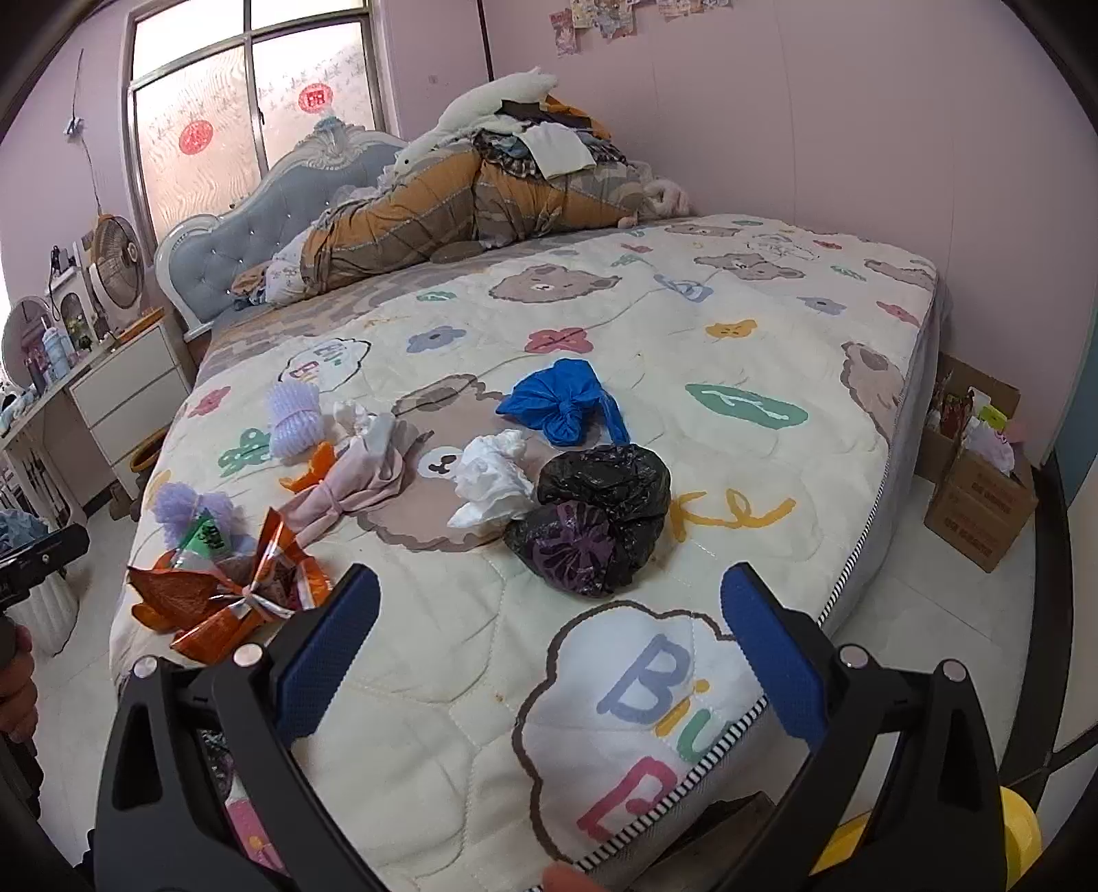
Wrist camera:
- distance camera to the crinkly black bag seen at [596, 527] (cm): 19.6
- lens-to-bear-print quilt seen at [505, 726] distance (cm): 15.7
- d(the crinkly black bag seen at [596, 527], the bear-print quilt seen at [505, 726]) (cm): 10.3
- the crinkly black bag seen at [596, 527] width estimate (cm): 6.9
